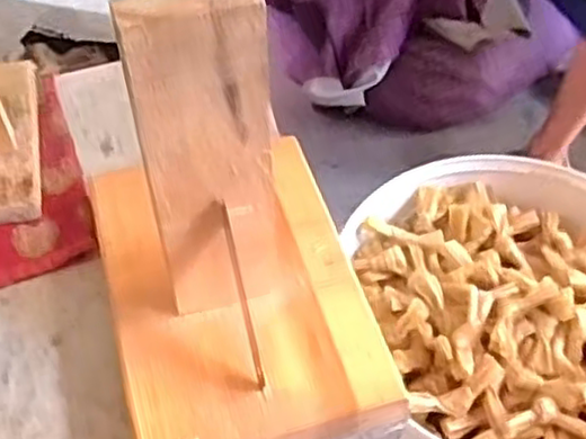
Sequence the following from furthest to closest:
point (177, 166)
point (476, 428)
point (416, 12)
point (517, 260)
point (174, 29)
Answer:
1. point (416, 12)
2. point (517, 260)
3. point (476, 428)
4. point (177, 166)
5. point (174, 29)

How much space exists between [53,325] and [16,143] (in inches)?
5.64

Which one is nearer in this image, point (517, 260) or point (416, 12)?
point (517, 260)

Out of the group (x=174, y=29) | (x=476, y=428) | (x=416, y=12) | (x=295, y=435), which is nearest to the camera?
(x=174, y=29)

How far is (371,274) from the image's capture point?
2.152 feet

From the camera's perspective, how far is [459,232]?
667 mm

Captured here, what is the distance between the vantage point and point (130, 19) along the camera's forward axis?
295 millimetres

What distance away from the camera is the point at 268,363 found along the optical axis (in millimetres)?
418

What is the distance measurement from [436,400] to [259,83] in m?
0.309

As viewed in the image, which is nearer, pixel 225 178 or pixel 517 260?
pixel 225 178

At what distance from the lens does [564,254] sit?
655 millimetres

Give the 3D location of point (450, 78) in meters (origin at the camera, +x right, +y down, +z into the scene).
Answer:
(0.221, -0.199, 1.117)

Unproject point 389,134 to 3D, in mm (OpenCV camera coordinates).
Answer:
(149, -132, 1226)

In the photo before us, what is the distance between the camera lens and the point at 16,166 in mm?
524

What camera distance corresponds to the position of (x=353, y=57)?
42.75 inches

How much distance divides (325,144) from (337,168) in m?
0.043

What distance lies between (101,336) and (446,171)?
1.206 feet

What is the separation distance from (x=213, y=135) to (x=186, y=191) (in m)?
0.035

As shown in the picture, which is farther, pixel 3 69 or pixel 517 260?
pixel 517 260

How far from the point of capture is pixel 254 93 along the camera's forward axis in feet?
1.111

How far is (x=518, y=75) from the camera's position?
1153mm

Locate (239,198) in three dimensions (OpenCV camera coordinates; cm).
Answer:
(-2.6, -1.0, 38.2)

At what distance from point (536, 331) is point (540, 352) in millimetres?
17
